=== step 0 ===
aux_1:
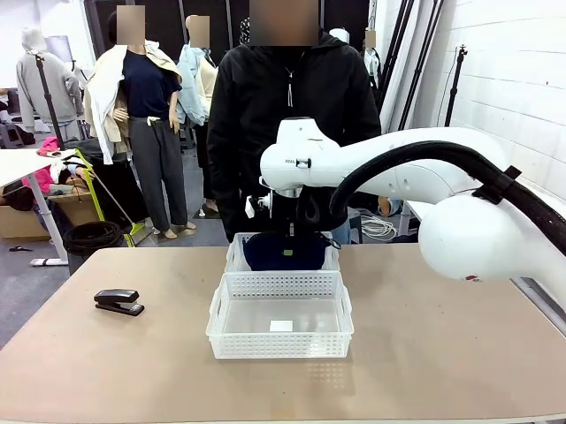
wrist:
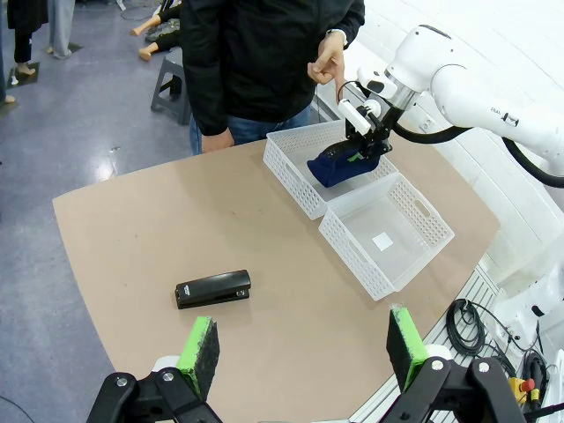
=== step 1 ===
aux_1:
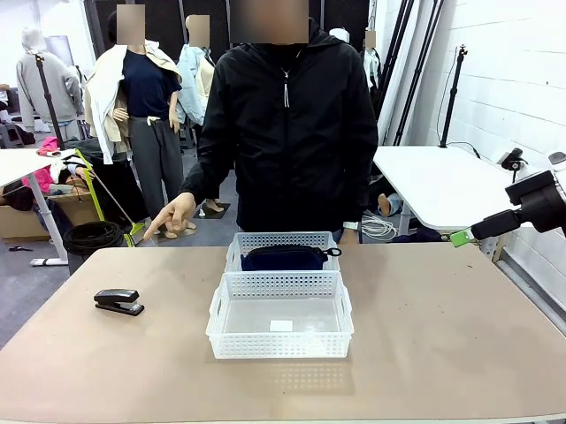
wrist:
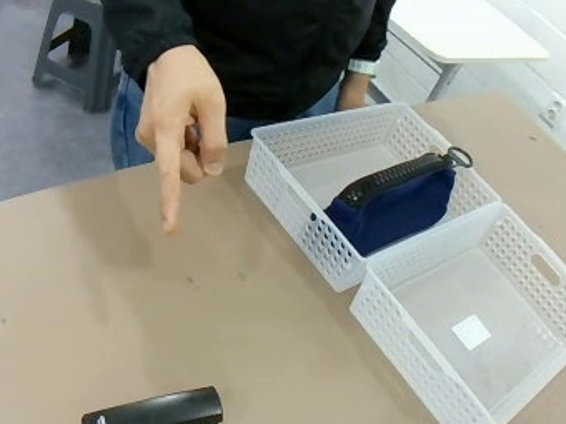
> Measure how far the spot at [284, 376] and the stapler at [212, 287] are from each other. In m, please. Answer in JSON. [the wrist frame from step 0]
{"result_m": 0.181}
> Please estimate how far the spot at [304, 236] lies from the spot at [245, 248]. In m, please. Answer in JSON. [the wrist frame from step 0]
{"result_m": 0.131}
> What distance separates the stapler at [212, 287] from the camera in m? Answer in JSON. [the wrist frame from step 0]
{"result_m": 0.465}
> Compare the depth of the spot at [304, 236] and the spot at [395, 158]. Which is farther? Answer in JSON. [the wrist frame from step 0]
{"result": "spot at [395, 158]"}
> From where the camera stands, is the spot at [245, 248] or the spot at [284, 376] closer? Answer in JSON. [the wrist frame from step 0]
{"result": "spot at [284, 376]"}
